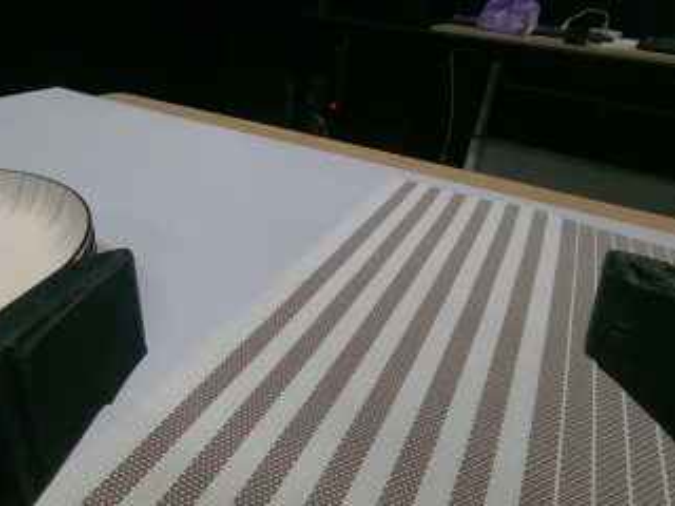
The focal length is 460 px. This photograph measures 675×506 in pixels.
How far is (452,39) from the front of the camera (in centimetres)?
109.7

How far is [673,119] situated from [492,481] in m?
1.612

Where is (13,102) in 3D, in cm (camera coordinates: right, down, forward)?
(-38.5, -17.9, 53.0)

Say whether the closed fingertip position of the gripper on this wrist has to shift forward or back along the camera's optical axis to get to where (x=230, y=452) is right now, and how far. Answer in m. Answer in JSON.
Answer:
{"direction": "forward", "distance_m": 0.062}

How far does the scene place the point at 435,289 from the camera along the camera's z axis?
27.8 cm

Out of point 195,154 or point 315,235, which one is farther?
point 195,154

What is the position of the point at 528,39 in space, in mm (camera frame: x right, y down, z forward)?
(476, -535, 1150)

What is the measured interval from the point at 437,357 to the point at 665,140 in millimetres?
1568

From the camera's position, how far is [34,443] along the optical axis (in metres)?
0.059

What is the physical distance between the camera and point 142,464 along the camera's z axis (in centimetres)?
16.7

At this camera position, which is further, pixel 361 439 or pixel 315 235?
pixel 315 235

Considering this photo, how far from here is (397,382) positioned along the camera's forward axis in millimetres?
211

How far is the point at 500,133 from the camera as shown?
1617 millimetres

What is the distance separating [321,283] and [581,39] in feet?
3.783

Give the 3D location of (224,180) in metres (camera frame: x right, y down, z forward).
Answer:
(-0.098, -0.063, 0.396)

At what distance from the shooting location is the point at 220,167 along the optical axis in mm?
417

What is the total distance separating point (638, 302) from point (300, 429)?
0.143m

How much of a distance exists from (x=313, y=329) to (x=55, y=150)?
33.5 cm

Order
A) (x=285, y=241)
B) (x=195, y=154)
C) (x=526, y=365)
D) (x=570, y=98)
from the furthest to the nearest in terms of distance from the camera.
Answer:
(x=570, y=98) → (x=195, y=154) → (x=285, y=241) → (x=526, y=365)

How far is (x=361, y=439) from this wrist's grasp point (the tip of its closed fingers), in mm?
99

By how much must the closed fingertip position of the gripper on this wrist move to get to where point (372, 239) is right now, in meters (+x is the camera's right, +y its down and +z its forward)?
(0.018, -0.016, 0.213)

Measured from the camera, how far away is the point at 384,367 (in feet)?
0.720

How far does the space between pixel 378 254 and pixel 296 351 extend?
109 mm

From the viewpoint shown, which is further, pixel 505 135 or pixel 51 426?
pixel 505 135

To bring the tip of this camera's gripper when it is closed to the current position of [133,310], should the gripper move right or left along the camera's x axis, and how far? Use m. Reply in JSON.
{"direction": "left", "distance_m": 0.044}

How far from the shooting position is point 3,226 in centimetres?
26.1

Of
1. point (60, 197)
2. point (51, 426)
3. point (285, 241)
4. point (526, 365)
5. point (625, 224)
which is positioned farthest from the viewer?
point (625, 224)
